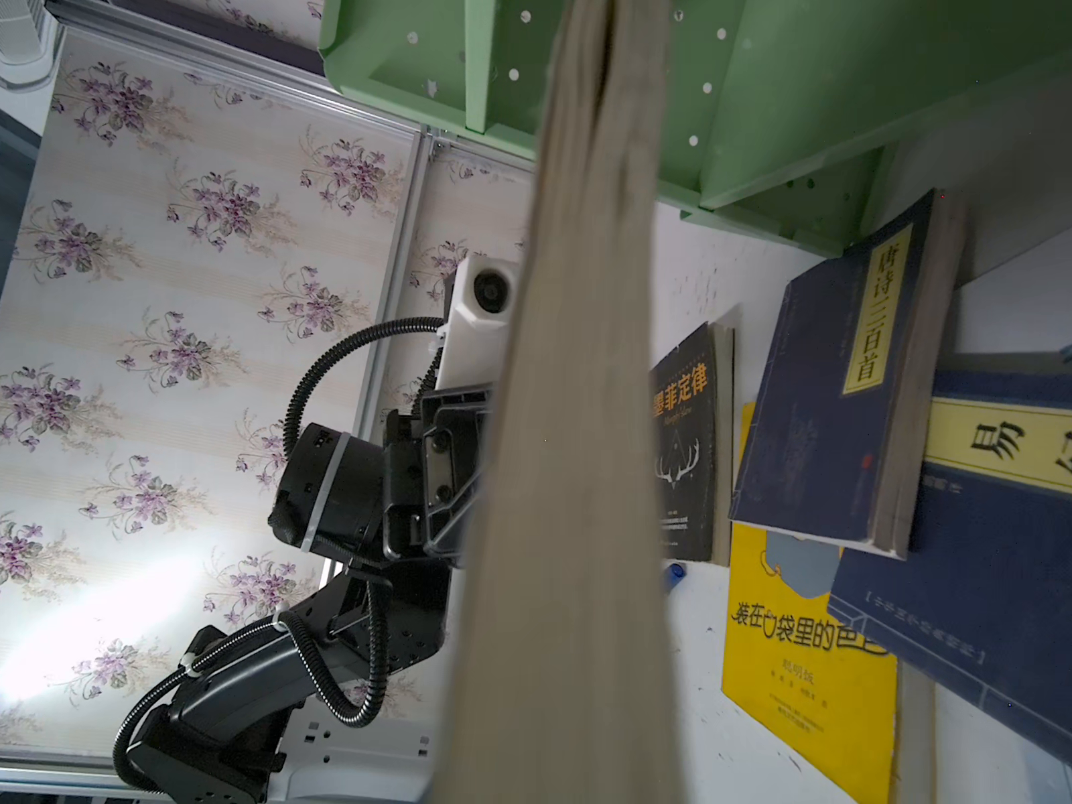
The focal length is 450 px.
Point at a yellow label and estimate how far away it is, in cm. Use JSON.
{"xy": [869, 356], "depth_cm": 25.4}
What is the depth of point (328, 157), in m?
0.765
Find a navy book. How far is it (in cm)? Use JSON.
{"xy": [1022, 598], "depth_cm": 17.7}
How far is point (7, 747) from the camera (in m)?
0.663
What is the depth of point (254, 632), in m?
0.347
